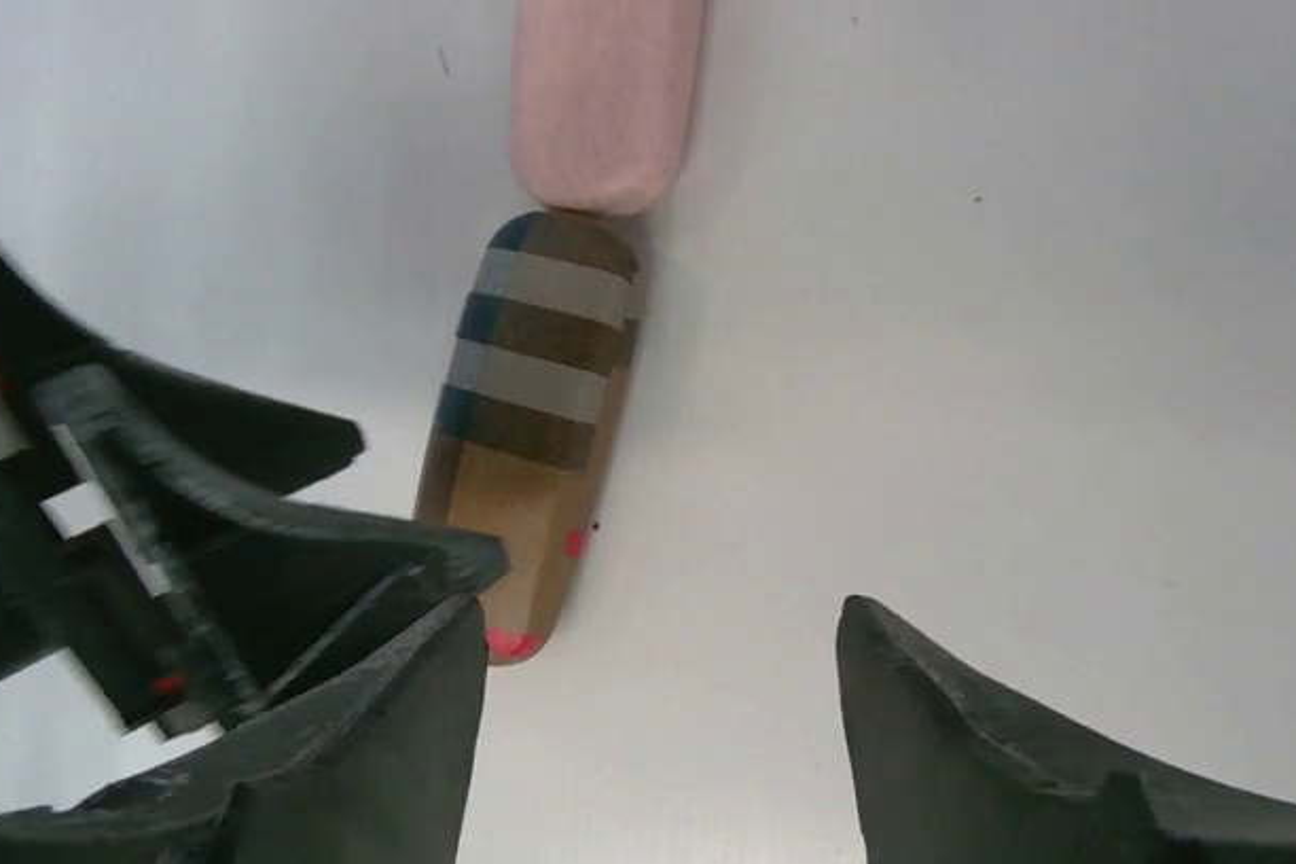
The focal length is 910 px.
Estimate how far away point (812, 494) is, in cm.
28.9
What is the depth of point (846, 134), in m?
0.29
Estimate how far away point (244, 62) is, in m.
0.44
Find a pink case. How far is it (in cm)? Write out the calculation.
Location: (604, 51)
Endpoints: (513, 97), (689, 110)
Size in the image = √((689 - 513)² + (110 - 97)²) = 176 px
True size ≈ 6.1 cm
Distance = focal length × true size / size in the image = 910 × 6.1 / 176 = 31.5 cm
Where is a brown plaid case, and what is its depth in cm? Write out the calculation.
Location: (541, 361)
Endpoints: (435, 415), (608, 456)
Size in the image = √((608 - 435)² + (456 - 415)²) = 178 px
True size ≈ 6.1 cm
Distance = focal length × true size / size in the image = 910 × 6.1 / 178 = 31.2 cm
